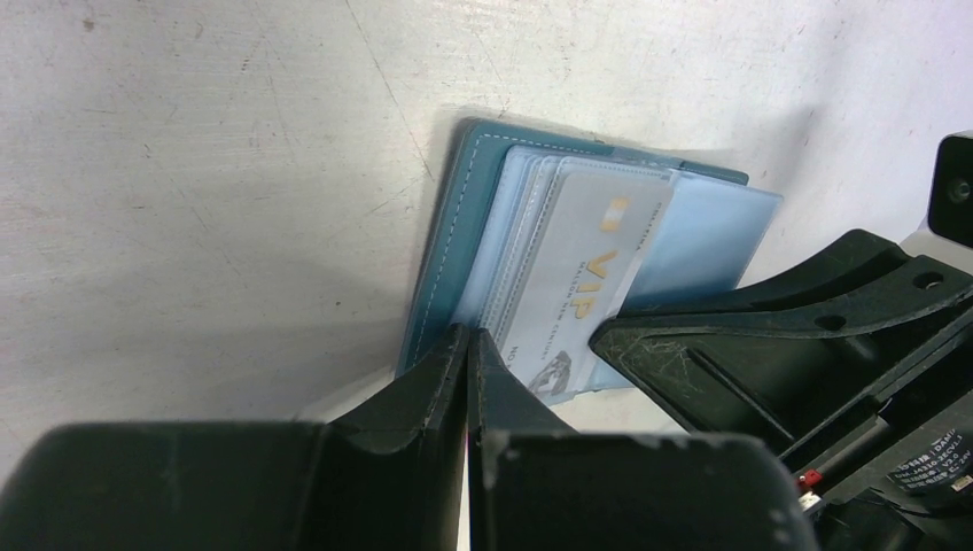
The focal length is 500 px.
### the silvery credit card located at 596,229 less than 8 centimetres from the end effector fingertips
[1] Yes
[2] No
[1] Yes

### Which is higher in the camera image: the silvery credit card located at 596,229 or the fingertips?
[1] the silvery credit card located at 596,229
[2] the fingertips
[1] the silvery credit card located at 596,229

